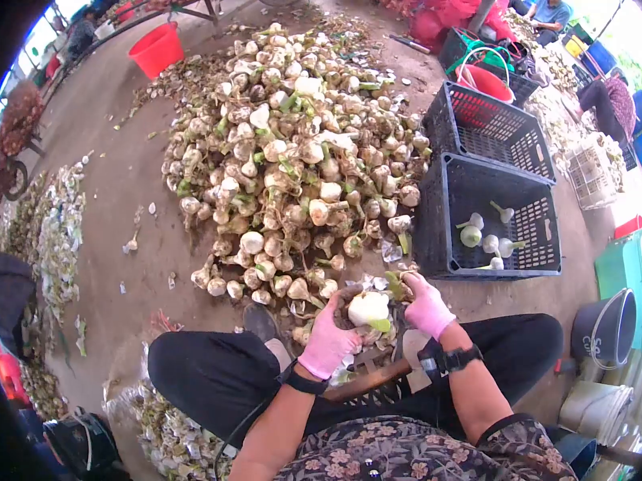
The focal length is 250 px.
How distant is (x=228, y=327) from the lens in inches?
26.32

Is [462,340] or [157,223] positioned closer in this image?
[462,340]

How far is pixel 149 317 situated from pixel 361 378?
674mm

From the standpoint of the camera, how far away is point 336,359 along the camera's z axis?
0.991 ft

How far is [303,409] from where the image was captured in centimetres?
29.0

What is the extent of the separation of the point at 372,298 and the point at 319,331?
0.09m

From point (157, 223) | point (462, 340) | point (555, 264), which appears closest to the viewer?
point (462, 340)

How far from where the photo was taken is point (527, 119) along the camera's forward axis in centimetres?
60.7

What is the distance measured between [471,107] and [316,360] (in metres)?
0.90

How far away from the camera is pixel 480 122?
0.72 meters

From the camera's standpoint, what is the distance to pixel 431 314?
35.3 centimetres

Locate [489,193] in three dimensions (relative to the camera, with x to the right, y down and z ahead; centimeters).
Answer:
(55.1, -15.8, 66.5)

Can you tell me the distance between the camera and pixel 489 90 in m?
0.68

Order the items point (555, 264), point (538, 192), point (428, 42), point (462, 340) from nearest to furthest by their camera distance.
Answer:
point (462, 340) < point (555, 264) < point (538, 192) < point (428, 42)

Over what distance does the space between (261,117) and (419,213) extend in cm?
52.1

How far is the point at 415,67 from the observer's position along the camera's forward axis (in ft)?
2.89

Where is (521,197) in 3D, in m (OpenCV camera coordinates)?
(0.656, -0.143, 0.606)

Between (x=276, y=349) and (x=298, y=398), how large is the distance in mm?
274

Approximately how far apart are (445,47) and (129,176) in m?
1.57

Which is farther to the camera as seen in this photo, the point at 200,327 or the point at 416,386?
the point at 200,327

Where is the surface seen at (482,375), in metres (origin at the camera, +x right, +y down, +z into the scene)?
(0.240, 0.210, 0.273)

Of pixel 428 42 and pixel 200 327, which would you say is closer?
pixel 200 327

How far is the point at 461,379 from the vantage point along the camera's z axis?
29.0 cm
